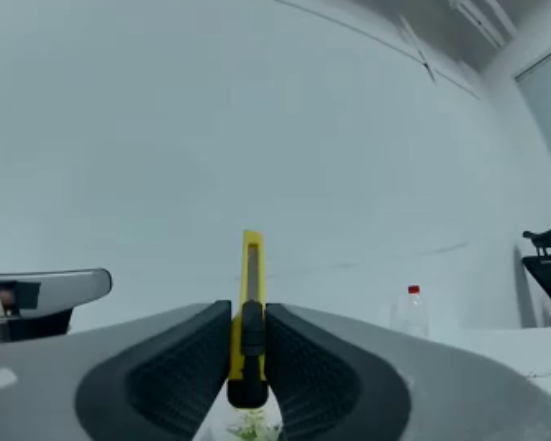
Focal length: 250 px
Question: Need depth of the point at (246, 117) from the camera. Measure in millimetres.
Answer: Close to 624 millimetres.

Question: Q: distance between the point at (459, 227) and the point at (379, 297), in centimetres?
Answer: About 58.0 centimetres, straight-line.

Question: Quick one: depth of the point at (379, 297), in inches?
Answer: The depth is 26.5 inches.

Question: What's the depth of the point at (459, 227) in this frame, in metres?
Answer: 0.939 metres or so.

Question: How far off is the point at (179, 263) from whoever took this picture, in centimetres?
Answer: Approximately 48.0 centimetres.

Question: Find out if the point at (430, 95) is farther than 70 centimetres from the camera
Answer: yes

